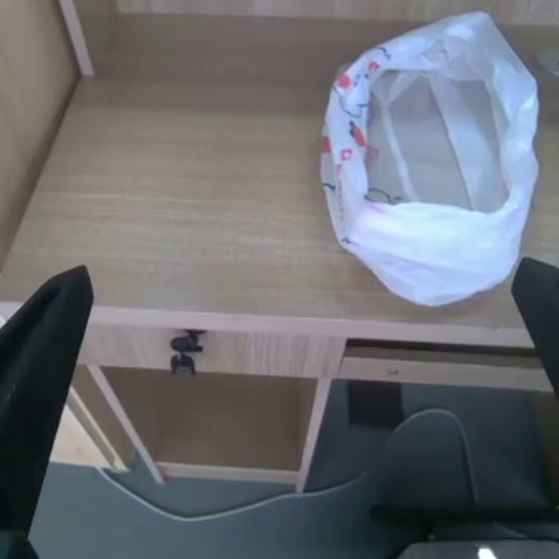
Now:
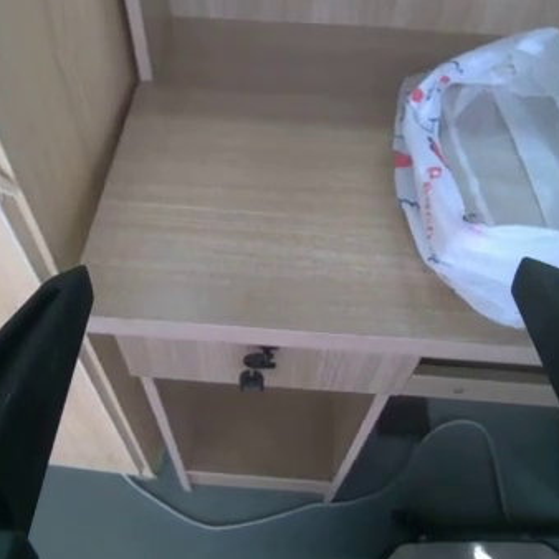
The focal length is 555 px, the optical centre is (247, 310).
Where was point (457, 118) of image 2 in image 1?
[391, 104]
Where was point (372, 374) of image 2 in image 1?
[304, 357]
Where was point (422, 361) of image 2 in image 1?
[349, 342]
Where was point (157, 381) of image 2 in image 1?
[104, 369]
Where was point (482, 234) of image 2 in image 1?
[384, 212]
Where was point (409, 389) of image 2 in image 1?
[344, 372]
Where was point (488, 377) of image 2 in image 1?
[420, 358]
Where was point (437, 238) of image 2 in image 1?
[347, 219]
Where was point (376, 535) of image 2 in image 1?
[346, 523]
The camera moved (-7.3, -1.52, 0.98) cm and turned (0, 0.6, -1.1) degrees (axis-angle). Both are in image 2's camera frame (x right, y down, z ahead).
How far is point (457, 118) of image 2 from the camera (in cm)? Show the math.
In image 1: (391, 104)
Lens distortion: small
With the camera's turn undone = (391, 104) rotated by (0, -0.6, 1.1) degrees = (389, 107)
Parallax in x = 389 - 457 = -68 px
Pixels from centre = 389 - 247 = 142 px
Depth = (focal length * move right - pixels from centre * move ahead) / parallax = (555 * (-7.3) - 142 * 0.98) / (-68) = (-4051.5 - 139.16) / (-68) = -4190.66 / (-68) = 61.6 cm
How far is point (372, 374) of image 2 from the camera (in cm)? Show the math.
In image 1: (304, 357)
Lens distortion: small
With the camera's turn undone = (304, 357) rotated by (0, -0.6, 1.1) degrees = (297, 358)
Parallax in x = 297 - 372 = -75 px
Pixels from centre = 297 - 247 = 50 px
Depth = (focal length * move right - pixels from centre * move ahead) / parallax = (555 * (-7.3) - 50 * 0.98) / (-75) = (-4051.5 - 49) / (-75) = -4100.5 / (-75) = 54.7 cm
